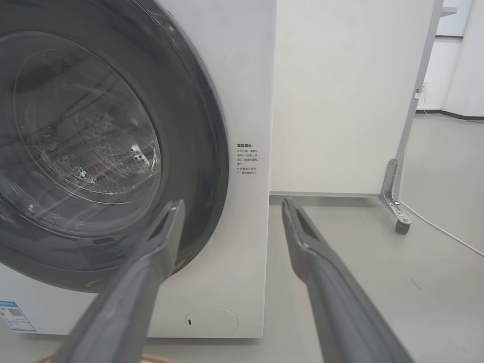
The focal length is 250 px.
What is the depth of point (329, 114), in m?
0.895
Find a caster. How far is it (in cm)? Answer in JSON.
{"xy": [402, 227], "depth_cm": 92.4}
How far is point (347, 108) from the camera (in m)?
0.888
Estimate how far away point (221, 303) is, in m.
0.502
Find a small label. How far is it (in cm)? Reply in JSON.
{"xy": [247, 152], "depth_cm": 35.9}
